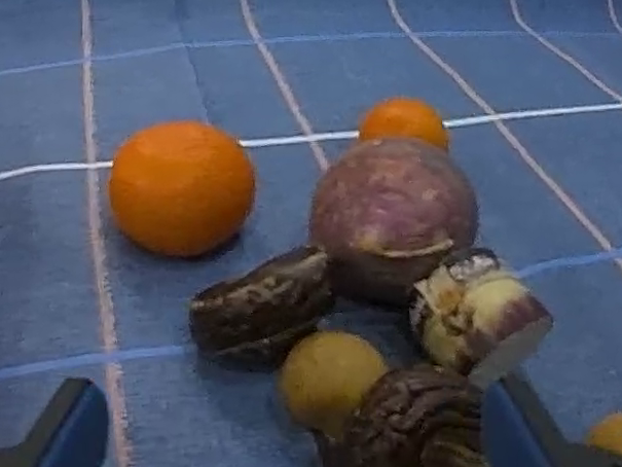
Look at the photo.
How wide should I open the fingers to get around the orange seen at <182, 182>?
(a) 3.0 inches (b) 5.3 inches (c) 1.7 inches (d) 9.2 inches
(c)
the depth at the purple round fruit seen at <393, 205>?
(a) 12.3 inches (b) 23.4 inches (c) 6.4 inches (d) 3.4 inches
(c)
